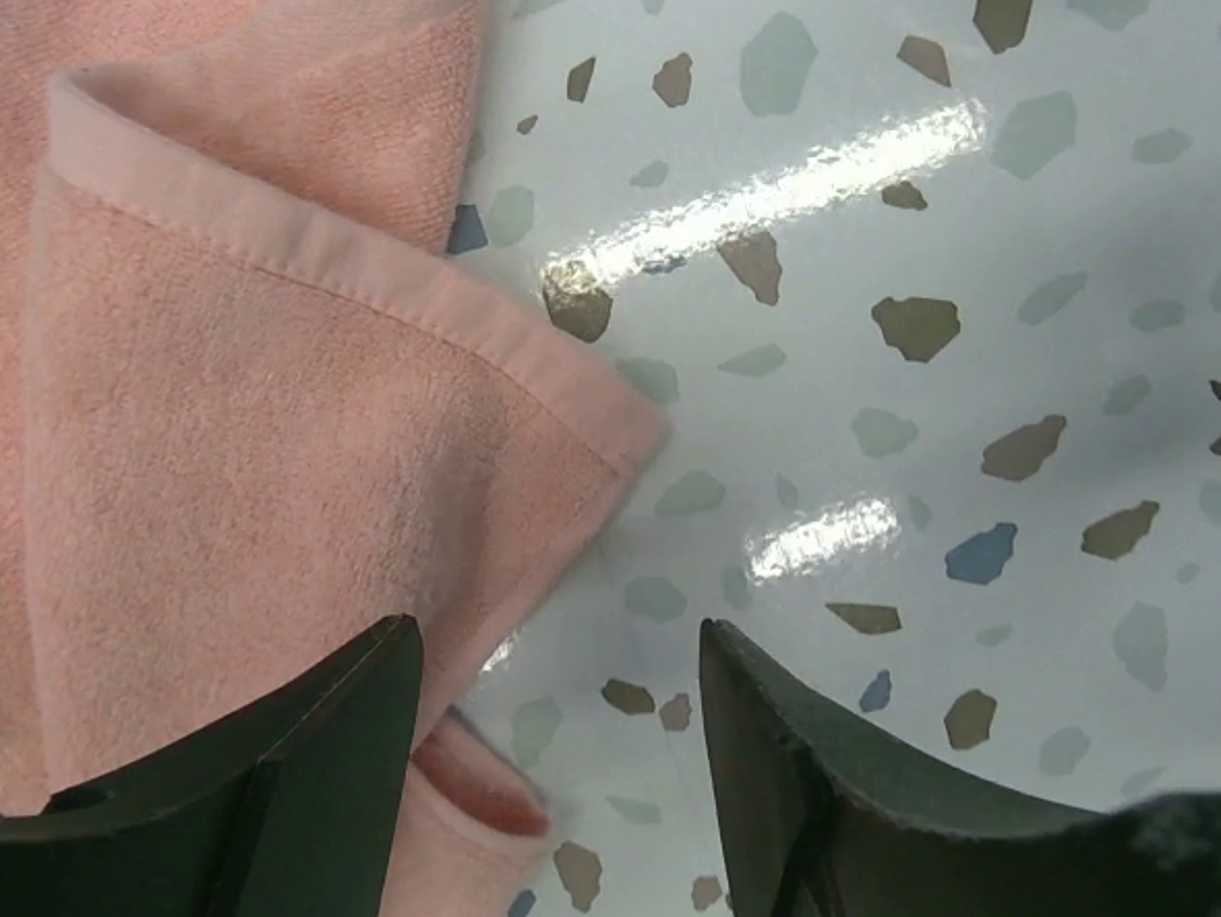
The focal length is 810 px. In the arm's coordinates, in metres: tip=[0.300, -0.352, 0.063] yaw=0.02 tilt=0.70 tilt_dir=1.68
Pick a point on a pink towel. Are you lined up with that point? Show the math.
Pink towel: at (236, 429)
Spot straight below the gripper: (580, 573)
Gap right in the image ~ -0.071 m
Gap up in the image ~ 0.036 m
Image right, in the arm's axes = (cos(yaw), sin(yaw)) = (cos(0.02), sin(0.02)) = (1.000, 0.020)
Image up, in the arm's axes = (-sin(yaw), cos(yaw)) = (-0.020, 1.000)
Move = gap right * image right + gap up * image up = -0.071 * (1.000, 0.020) + 0.036 * (-0.020, 1.000) = (-0.072, 0.035) m
New position = tip + move = (0.300, -0.352) + (-0.072, 0.035) = (0.228, -0.317) m
Distance to move = sqrt((-0.072)**2 + 0.035**2) = 0.080 m
Lined up (within 0.02 m)? 0.080 >= 0.02, so no
